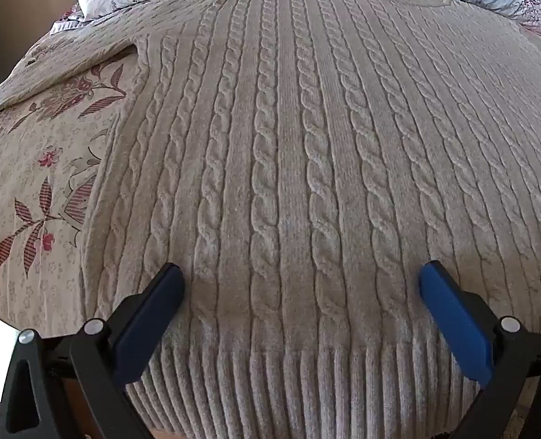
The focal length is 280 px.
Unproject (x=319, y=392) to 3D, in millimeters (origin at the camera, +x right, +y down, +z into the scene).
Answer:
(16, 66, 92)

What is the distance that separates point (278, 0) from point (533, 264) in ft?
1.078

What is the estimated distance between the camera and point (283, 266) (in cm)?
11.5

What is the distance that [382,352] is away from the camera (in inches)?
3.73

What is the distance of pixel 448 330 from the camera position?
0.078m

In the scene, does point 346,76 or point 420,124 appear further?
point 346,76

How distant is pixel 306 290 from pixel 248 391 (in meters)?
0.047

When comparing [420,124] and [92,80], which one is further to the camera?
[92,80]

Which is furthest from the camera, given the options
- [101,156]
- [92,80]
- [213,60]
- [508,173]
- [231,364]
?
[92,80]

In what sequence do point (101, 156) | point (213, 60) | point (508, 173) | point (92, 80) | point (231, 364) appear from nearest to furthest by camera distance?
point (231, 364) → point (508, 173) → point (101, 156) → point (213, 60) → point (92, 80)

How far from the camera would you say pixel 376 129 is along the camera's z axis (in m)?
0.142

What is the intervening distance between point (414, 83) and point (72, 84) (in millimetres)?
320

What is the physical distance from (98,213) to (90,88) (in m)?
0.164

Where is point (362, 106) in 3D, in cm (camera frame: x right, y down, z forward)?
(5.3, -6.6, 15.1)

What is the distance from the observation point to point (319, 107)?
153mm

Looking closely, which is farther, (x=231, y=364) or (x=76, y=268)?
(x=76, y=268)

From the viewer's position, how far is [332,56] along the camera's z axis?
17.7 cm

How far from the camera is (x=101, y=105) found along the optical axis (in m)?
0.192

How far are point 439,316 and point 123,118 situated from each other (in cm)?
20.2

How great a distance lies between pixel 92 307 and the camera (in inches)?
4.33

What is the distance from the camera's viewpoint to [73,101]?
202mm

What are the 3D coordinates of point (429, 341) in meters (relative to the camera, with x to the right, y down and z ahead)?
(0.061, 0.051, 0.093)

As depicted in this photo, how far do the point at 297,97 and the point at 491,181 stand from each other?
0.125m
